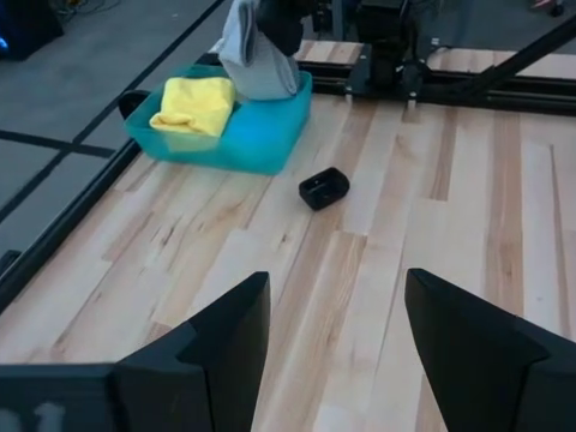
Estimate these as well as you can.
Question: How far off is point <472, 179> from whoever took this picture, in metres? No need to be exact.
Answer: It's about 0.53 m away.

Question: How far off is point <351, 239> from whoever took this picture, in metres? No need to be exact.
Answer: It's about 0.49 m away.

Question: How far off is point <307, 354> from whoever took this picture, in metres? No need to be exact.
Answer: It's about 0.40 m away.

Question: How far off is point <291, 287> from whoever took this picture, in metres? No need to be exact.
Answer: It's about 0.45 m away.

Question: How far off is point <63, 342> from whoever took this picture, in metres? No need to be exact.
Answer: It's about 0.44 m away.

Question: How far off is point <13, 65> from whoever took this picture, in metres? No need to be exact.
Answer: It's about 2.95 m away.

